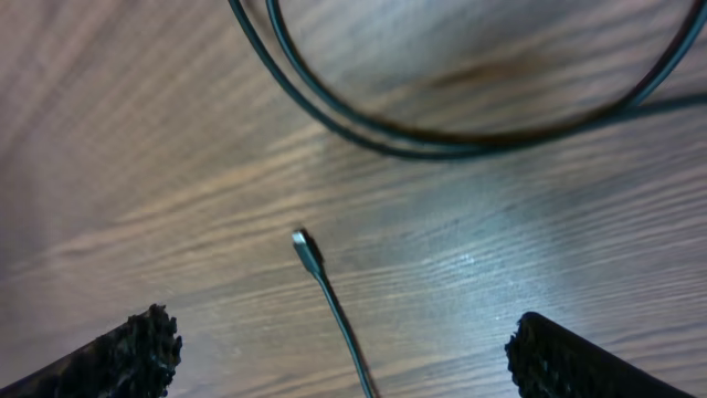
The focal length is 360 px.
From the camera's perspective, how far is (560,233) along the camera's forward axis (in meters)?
0.174

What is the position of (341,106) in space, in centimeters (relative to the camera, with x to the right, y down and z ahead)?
(-0.4, -4.4, 17.4)

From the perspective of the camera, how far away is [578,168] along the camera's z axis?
0.521ft

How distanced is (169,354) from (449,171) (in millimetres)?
137

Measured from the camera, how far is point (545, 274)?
0.185m

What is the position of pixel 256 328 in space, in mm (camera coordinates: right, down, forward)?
(-69, 97, 264)

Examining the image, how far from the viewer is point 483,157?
16.7 centimetres

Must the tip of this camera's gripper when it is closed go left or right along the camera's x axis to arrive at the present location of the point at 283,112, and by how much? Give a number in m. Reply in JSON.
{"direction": "left", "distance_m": 0.034}

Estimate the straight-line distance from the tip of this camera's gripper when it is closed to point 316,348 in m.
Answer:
0.179

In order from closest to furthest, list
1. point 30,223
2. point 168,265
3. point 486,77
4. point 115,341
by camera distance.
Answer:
point 115,341, point 486,77, point 168,265, point 30,223

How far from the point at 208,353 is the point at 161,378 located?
9.26 inches

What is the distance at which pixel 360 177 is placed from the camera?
0.188 m

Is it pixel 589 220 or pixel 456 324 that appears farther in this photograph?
pixel 456 324

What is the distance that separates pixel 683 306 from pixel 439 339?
4.85 inches

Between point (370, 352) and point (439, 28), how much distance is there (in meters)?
0.201

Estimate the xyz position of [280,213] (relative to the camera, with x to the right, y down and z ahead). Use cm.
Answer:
(-4.1, 1.0, 21.2)

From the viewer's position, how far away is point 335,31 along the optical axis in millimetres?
160

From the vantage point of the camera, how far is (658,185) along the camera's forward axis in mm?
153

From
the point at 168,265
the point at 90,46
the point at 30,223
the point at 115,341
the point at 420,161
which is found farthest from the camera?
the point at 30,223

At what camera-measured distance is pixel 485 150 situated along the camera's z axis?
0.166 m

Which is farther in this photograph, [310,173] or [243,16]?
[310,173]

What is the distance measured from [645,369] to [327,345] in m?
0.187

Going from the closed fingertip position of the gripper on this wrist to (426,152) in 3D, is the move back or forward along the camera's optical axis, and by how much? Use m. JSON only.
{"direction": "forward", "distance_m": 0.078}

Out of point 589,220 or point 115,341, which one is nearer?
point 115,341

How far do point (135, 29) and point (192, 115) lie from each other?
2.00 inches

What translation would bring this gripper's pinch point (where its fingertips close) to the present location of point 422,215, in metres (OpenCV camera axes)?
(0.038, -0.026, 0.094)

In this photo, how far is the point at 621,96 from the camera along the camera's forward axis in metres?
0.142
